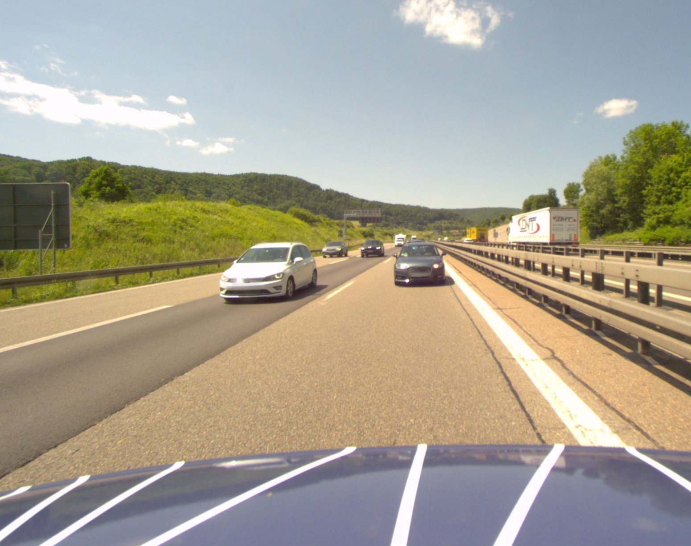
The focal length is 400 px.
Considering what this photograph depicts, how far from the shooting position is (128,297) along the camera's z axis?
15312 mm

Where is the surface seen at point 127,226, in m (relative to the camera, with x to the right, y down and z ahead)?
(-12.70, -2.99, 27.53)

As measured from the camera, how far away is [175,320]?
33.1 ft

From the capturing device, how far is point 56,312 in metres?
12.7

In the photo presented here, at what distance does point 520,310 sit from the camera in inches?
335

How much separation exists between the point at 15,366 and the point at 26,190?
12695mm

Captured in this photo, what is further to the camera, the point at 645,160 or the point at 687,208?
the point at 645,160

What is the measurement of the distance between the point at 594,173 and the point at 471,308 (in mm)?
47370

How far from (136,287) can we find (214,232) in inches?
691

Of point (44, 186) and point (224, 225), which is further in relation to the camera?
point (224, 225)

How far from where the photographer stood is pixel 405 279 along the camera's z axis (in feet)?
41.5

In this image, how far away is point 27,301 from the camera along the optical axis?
46.3 ft

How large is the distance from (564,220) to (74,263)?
99.7ft

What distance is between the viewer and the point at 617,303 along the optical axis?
28.5 ft

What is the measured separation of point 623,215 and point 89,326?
163 ft

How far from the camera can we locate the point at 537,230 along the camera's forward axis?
114 feet

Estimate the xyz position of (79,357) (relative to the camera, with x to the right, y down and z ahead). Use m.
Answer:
(-3.91, 1.24, 7.25)

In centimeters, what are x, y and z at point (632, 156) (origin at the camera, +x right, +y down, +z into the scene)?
(3101, -1251, 3782)

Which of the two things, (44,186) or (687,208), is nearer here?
(44,186)

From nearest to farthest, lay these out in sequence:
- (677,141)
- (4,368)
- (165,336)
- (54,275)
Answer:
1. (4,368)
2. (165,336)
3. (54,275)
4. (677,141)

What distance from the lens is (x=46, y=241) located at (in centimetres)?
1711

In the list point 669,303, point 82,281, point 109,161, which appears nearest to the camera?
point 669,303

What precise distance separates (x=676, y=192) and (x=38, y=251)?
4462cm
